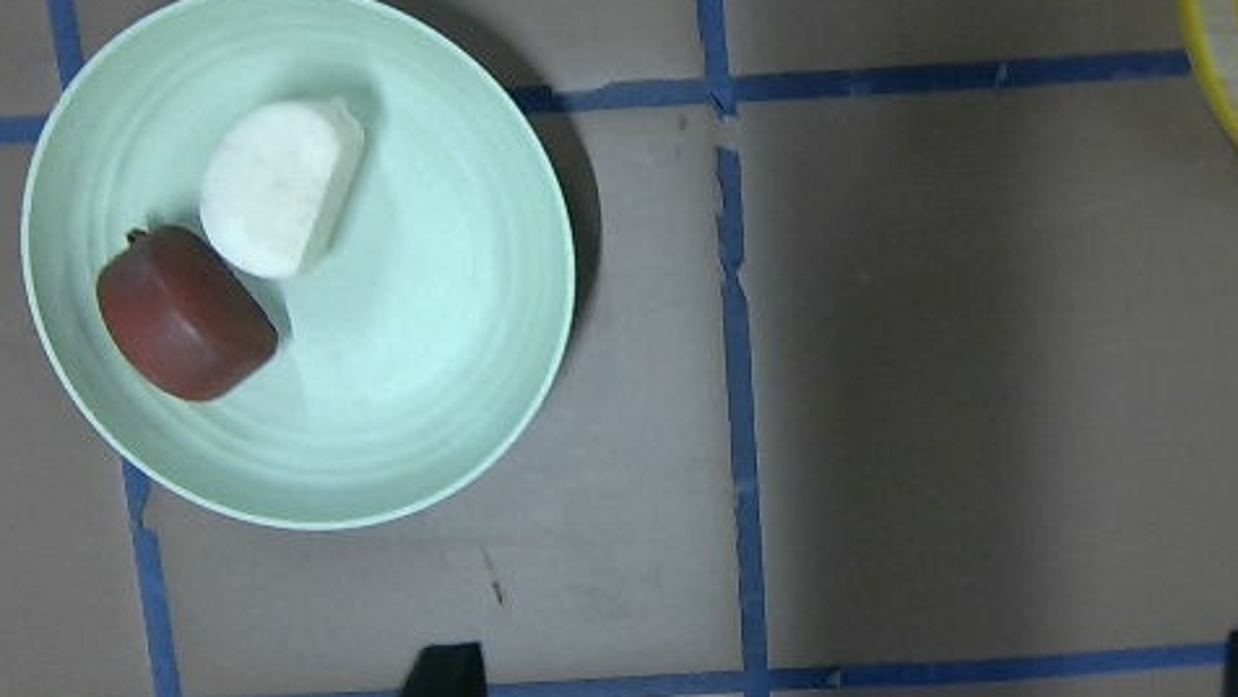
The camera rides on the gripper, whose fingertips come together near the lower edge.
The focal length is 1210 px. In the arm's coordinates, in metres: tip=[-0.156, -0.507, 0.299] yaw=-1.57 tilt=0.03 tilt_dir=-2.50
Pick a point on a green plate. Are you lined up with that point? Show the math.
Green plate: pixel (425, 331)
Where the gripper would land: (776, 276)
Error right in the picture ≈ -0.137 m
Error up in the picture ≈ -0.018 m
Picture right, in the arm's axes = (cos(yaw), sin(yaw)) = (cos(-1.57), sin(-1.57)) = (0.001, -1.000)
Picture up, in the arm's axes = (-sin(yaw), cos(yaw)) = (1.000, 0.001)
Move = error right * picture right + error up * picture up = -0.137 * (0.001, -1.000) + (-0.018) * (1.000, 0.001) = (-0.018, 0.137) m
Goal = tip + move = (-0.156, -0.507) + (-0.018, 0.137) = (-0.174, -0.370) m
Length of the move = sqrt((-0.018)^2 + 0.137^2) = 0.138 m
Lined up (within 0.02 m)? 0.138 >= 0.02, so no
